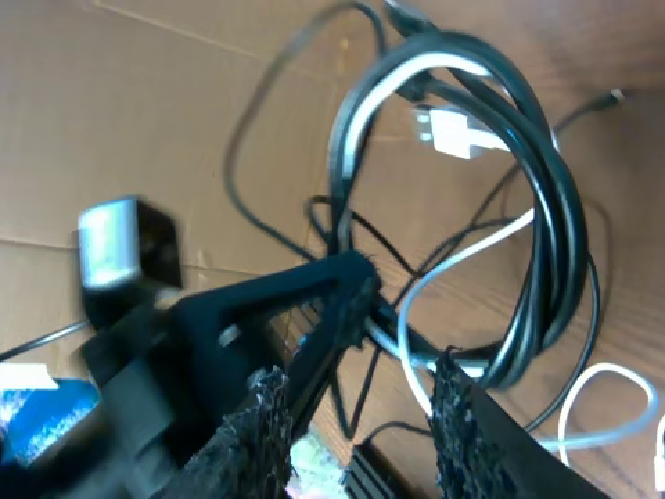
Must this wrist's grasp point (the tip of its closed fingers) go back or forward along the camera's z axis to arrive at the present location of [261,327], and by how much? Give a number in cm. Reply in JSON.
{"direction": "forward", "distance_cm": 8.2}

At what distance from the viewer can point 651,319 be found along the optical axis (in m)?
0.273

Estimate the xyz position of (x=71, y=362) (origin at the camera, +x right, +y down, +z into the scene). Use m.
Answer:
(-0.430, 0.187, 0.749)

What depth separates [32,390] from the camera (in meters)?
0.736

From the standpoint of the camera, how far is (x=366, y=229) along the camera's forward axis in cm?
64.5

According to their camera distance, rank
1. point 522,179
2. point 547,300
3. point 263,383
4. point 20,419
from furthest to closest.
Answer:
point 20,419 → point 522,179 → point 547,300 → point 263,383

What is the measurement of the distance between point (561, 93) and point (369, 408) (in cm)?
40.8

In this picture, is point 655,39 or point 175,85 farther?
point 175,85

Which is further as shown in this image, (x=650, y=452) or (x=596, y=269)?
(x=596, y=269)

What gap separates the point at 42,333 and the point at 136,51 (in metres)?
0.476

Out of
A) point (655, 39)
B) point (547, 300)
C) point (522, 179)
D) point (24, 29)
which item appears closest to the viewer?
point (547, 300)

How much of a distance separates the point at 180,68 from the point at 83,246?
25.00 inches

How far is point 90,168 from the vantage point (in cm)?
71.5

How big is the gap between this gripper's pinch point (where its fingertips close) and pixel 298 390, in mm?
68

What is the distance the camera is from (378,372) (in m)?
0.554

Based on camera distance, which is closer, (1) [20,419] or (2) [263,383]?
(2) [263,383]

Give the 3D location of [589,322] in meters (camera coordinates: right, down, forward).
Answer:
(0.182, 0.051, 0.311)

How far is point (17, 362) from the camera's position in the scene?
72.4 cm

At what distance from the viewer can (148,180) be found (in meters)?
0.749

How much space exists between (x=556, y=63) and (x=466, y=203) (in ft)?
0.482

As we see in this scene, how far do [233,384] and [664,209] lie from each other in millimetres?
280

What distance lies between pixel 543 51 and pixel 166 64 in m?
0.585

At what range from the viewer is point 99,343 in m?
0.154

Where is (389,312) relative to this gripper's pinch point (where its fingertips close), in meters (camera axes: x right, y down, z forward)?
(0.021, -0.009, 0.088)

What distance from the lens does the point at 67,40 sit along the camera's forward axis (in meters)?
0.677

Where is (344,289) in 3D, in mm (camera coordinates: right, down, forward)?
(5, 15, 176)

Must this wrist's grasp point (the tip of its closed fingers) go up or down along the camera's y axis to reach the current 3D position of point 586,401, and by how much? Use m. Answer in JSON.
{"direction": "down", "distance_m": 0.070}
